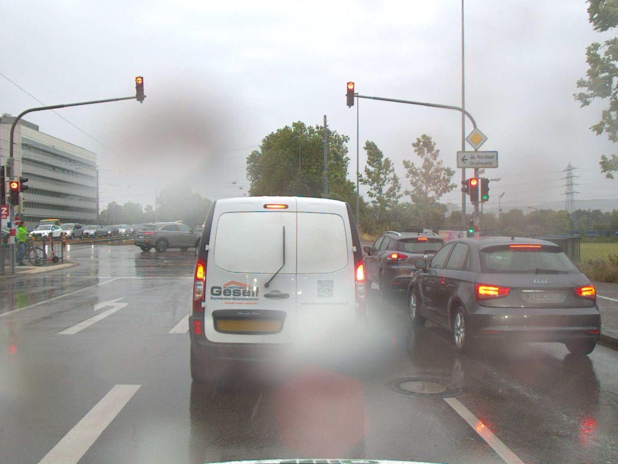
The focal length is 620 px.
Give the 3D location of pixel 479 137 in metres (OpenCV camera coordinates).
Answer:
(6.36, -3.35, 23.33)

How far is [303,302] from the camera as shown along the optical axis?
5767mm

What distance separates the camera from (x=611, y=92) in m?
17.4

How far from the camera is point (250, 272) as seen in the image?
5.74 metres

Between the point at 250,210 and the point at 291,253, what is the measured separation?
54cm

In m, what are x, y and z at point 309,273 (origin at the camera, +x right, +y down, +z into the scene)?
(0.00, 0.36, 5.77)

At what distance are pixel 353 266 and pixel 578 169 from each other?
19050mm

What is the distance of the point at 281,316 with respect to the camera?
5758 mm

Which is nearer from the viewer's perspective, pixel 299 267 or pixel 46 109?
pixel 299 267

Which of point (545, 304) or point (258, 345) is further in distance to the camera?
point (545, 304)

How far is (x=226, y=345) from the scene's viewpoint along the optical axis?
18.7 ft

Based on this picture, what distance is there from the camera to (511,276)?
288 inches

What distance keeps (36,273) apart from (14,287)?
2.78 metres

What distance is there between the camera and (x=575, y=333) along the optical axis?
23.9 feet

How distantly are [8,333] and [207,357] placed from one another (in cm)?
1939

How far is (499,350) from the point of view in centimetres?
733

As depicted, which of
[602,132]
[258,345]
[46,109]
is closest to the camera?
[258,345]

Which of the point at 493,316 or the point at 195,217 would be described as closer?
the point at 195,217

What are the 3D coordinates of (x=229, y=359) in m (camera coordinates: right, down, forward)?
(-0.72, 1.09, 5.61)

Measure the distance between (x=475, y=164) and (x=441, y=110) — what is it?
2.31 m

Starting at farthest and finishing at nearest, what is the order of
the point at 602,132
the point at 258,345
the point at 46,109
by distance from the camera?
the point at 46,109
the point at 602,132
the point at 258,345

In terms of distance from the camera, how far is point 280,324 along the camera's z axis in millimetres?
5732

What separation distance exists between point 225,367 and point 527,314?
12.1ft
